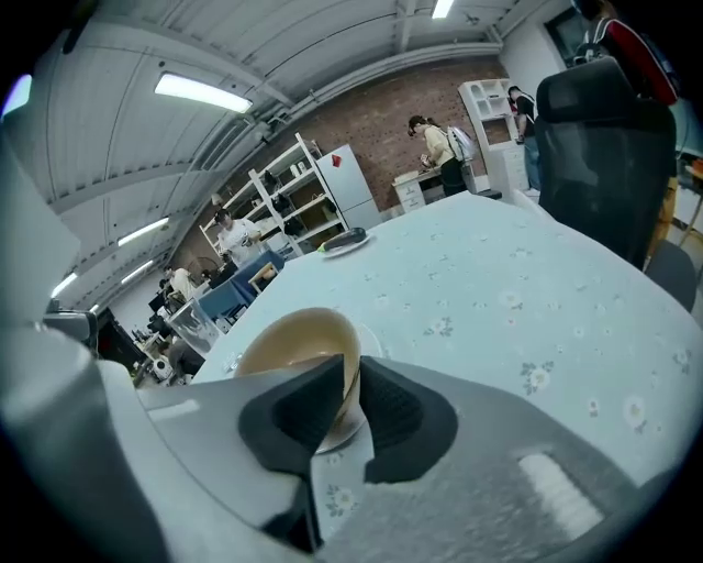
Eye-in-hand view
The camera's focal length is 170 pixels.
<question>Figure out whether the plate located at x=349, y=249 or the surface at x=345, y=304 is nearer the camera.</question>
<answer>the surface at x=345, y=304</answer>
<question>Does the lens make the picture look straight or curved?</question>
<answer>Curved, like a fisheye view</answer>
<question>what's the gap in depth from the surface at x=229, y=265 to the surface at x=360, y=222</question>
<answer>around 1.00 meters</answer>
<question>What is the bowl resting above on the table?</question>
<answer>A white plate or saucer</answer>
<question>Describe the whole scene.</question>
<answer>A gripper with dark fingertips is at a tan bowl on a table with a pale, flowered cover. Behind it is a large room with a brick wall, white shelves and bright ceiling lights. Several people are standing around the room, and a dark office chair is beside the table.</answer>
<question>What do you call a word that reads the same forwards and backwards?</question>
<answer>It is called a palindrome.</answer>
